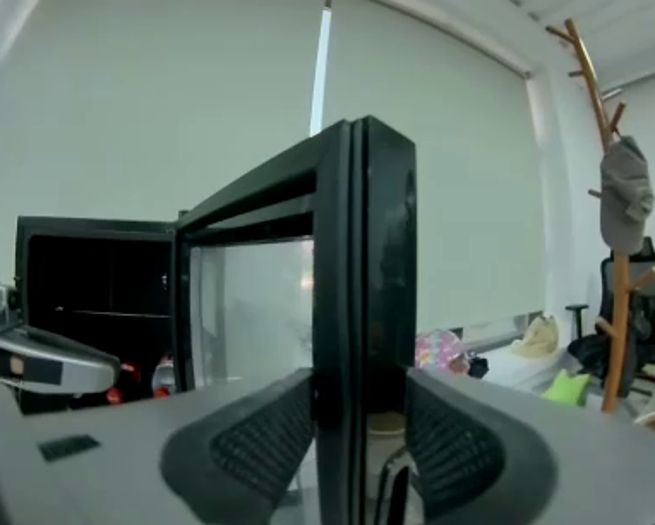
<question>Check whether the spot at pixel x=210, y=114 lies at a greater depth than the spot at pixel x=414, y=100. Return a boolean.</question>
<answer>False</answer>
<question>Along the viewing direction, how far away is the spot at pixel x=304, y=62? Tell me briefly.</question>
<answer>40.2 inches or so.</answer>
<question>Find the distance between the spot at pixel x=528, y=374 and the spot at pixel x=307, y=43. Tell me briefly.</question>
<answer>Roughly 84.1 inches.</answer>
<question>Measure the straight-line distance from the spot at pixel x=210, y=114 to the spot at pixel x=304, y=62. Tell me briefly.</question>
<answer>19.9 inches</answer>
<question>what is distance between the spot at pixel x=331, y=50 and the spot at pixel x=414, y=100
Tell me briefly.</question>
<answer>Somewhere around 20.0 inches.</answer>
